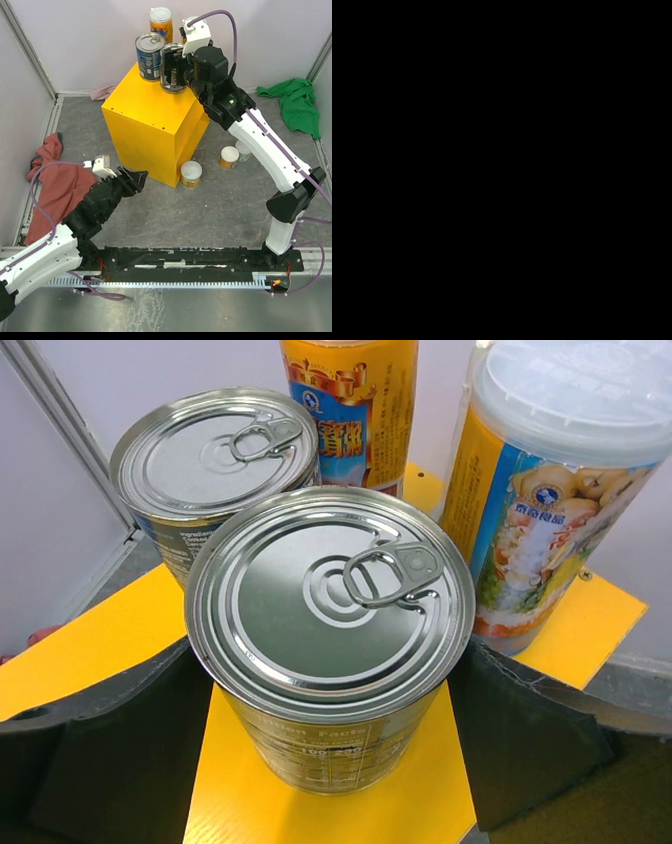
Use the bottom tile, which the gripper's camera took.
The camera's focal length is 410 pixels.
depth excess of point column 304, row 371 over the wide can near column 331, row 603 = 6.0cm
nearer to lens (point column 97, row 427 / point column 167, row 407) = point column 167, row 407
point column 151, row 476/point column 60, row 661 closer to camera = point column 151, row 476
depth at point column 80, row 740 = 6.6cm
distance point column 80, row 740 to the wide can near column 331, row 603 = 7.1cm
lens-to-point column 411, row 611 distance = 12.0cm
